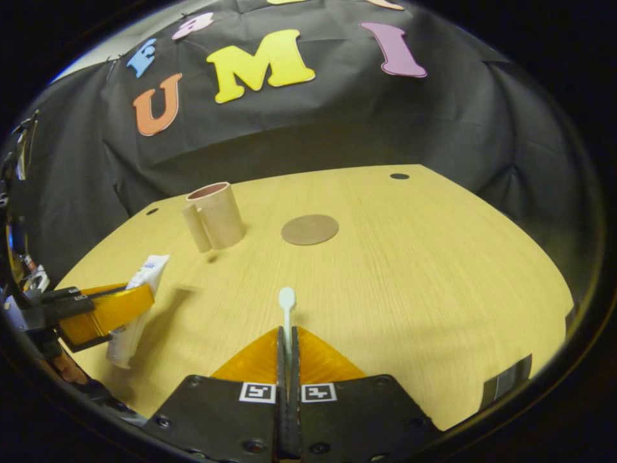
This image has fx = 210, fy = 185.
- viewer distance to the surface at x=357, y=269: 223 mm
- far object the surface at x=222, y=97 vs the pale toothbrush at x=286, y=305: the surface at x=222, y=97
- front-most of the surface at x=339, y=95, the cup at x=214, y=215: the cup at x=214, y=215
